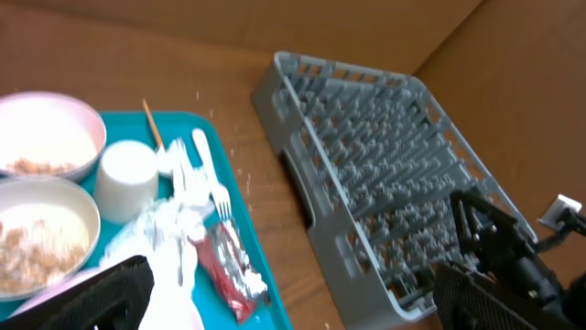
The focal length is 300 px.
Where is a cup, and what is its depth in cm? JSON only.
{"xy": [126, 179], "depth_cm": 31.2}
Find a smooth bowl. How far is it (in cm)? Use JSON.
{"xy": [51, 125], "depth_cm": 36.4}
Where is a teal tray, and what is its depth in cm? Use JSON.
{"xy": [126, 124], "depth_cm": 43.9}
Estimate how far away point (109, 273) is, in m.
0.076
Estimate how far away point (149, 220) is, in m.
0.346
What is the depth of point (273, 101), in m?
0.556
